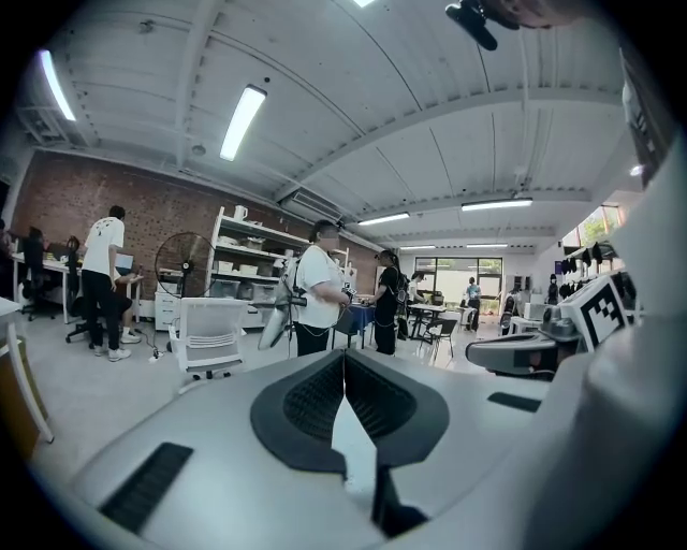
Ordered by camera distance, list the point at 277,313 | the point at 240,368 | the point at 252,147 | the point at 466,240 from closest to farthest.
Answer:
the point at 277,313 → the point at 240,368 → the point at 252,147 → the point at 466,240

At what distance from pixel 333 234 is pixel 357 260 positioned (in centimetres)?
418.9

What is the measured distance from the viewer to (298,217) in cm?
382.7

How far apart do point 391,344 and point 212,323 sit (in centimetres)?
203.0

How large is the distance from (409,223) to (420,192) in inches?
62.75

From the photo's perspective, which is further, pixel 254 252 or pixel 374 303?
pixel 254 252

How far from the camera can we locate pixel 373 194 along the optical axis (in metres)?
3.13

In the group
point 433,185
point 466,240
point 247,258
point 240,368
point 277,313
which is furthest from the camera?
point 466,240

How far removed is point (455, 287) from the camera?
184.72 inches

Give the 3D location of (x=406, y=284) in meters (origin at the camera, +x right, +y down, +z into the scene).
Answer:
(0.841, 0.148, 2.041)

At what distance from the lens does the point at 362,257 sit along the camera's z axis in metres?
5.64

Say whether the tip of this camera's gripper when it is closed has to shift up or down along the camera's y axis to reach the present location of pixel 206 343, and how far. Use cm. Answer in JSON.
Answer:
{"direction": "down", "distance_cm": 43.3}

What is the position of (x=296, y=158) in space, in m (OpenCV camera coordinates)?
(-0.713, -1.810, 2.209)

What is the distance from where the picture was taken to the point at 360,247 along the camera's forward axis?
18.245 ft

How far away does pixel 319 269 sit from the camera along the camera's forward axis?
3.790 feet

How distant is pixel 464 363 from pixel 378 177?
135.78 inches

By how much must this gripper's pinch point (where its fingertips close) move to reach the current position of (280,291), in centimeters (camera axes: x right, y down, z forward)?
(-49.4, 9.6, 112.8)

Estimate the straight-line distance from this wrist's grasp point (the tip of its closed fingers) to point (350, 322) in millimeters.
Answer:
2039

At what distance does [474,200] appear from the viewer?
2.40m

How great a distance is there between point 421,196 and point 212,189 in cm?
408.0

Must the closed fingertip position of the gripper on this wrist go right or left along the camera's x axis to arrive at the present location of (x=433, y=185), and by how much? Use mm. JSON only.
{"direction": "right", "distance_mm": 1608}

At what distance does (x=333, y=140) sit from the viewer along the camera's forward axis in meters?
1.82

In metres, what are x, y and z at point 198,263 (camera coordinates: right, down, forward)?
(-2.519, -0.160, 2.296)

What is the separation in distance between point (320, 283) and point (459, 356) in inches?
117.06

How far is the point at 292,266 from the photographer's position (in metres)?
1.27

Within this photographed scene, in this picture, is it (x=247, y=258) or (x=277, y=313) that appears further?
(x=247, y=258)

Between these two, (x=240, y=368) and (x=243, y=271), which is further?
(x=243, y=271)
